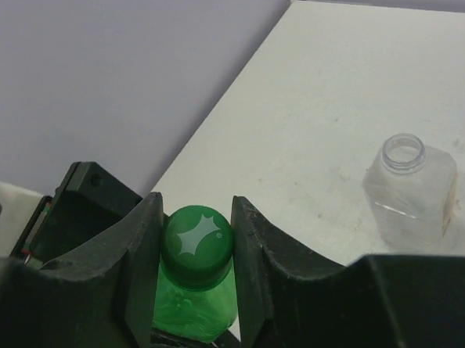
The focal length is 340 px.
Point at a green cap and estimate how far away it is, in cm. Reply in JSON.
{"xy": [197, 234], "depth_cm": 12.8}
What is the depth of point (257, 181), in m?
0.66
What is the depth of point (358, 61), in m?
0.68
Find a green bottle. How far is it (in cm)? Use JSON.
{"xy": [195, 314], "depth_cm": 17.0}
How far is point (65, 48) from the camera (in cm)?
56.6
